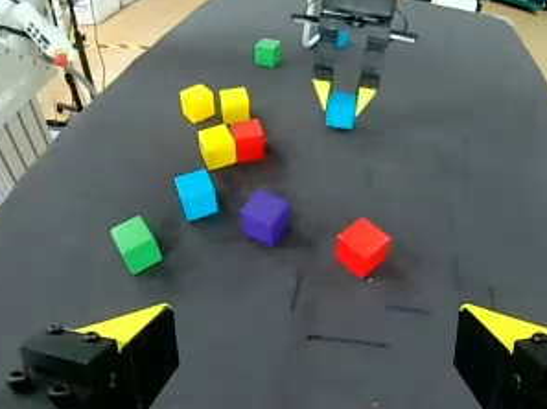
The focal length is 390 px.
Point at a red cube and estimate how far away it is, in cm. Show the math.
Pixel: (360, 245)
Endpoints: (343, 228), (381, 266)
Apparent span = √((381 − 343)² + (266 − 228)²) = 54 px
Actual span ≈ 4.2 cm
Distance from the camera = focal length × actual span / apparent span = 390 × 4.2 / 54 = 30.3 cm
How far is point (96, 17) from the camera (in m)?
2.608
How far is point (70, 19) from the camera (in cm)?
132.3
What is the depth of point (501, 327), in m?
0.091
